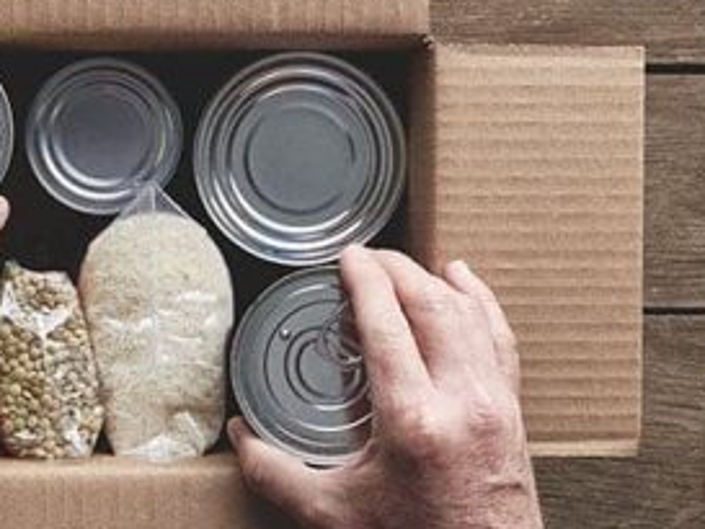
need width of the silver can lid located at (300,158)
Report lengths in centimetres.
9.8
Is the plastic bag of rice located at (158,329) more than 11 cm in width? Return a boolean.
false
